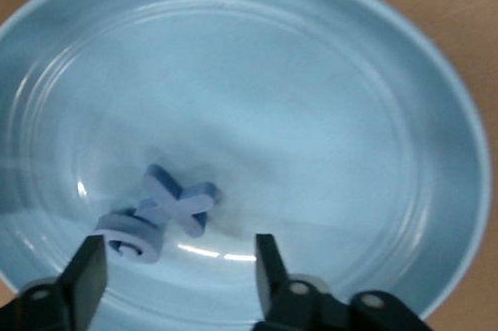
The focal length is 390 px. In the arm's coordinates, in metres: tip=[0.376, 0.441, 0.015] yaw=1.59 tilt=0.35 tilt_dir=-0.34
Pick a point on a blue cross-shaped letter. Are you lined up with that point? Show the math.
Blue cross-shaped letter: pixel (187, 204)
Spot straight below the gripper: (185, 228)
Error right in the image ~ 0.002 m
Error up in the image ~ 0.020 m
Image right, in the arm's axes = (cos(yaw), sin(yaw)) = (cos(1.59), sin(1.59)) = (-0.019, 1.000)
Image up, in the arm's axes = (-sin(yaw), cos(yaw)) = (-1.000, -0.019)
Move = error right * image right + error up * image up = 0.002 * (-0.019, 1.000) + 0.020 * (-1.000, -0.019) = (-0.020, 0.002) m
Goal = tip + move = (0.376, 0.441) + (-0.020, 0.002) = (0.356, 0.443) m
Length of the move = sqrt((-0.020)**2 + 0.002**2) = 0.02010 m
Lined up (within 0.02 m)? 0.02010 >= 0.02, so no
